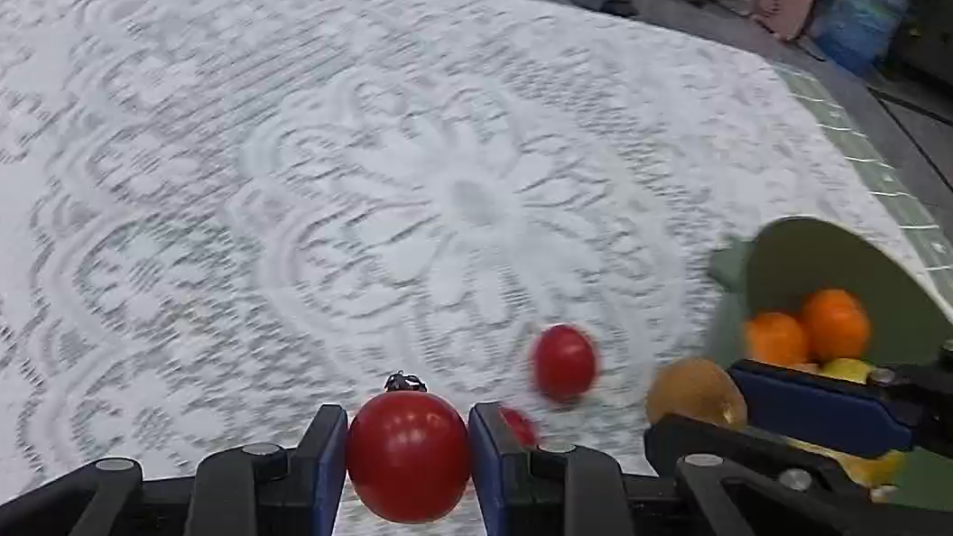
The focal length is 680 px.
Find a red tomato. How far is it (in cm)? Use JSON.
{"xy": [408, 457], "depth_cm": 14.2}
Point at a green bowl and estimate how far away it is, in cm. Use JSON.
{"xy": [855, 259], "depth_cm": 32.1}
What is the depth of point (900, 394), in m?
0.14
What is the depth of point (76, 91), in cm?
35.0
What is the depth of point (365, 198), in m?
0.35
